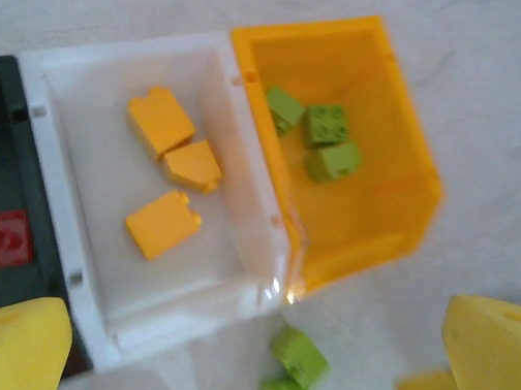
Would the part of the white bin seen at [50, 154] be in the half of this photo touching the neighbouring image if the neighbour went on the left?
yes
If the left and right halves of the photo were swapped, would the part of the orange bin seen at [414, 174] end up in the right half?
no
